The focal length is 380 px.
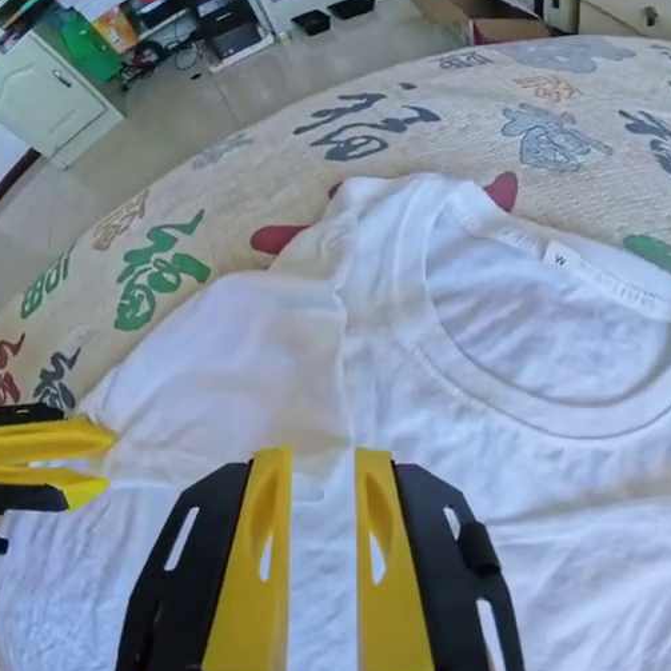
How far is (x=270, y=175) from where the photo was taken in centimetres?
34.0

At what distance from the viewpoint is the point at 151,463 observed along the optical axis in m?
0.234

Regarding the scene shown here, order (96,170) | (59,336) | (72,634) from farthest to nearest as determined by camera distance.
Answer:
(96,170) → (59,336) → (72,634)

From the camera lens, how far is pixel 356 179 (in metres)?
0.290

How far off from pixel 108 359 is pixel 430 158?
31.7cm

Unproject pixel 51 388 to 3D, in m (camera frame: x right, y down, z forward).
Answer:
(-0.286, 0.033, 0.316)

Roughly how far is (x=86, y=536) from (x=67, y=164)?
2120 mm

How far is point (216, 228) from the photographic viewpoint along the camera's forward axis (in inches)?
12.79

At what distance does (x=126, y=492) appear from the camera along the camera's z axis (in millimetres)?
240

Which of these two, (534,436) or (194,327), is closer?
(534,436)

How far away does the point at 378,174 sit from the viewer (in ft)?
0.990

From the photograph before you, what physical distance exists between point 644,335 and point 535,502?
12.6 cm

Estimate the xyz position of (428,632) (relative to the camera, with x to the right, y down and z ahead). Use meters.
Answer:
(0.018, 0.052, 0.052)

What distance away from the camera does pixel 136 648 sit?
0.046m

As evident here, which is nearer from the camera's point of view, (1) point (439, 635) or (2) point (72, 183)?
(1) point (439, 635)

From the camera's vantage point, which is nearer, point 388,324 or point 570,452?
point 570,452

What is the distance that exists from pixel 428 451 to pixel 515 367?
7.0 cm

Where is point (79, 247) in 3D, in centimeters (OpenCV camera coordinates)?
(-30.3, -12.8, 40.4)

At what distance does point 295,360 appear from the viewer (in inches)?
9.62

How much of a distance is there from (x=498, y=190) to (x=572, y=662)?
0.314 meters

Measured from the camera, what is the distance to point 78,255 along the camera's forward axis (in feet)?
1.300

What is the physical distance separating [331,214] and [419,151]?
3.75 inches

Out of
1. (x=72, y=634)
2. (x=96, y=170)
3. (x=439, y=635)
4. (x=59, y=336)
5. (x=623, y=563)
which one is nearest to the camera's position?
(x=439, y=635)
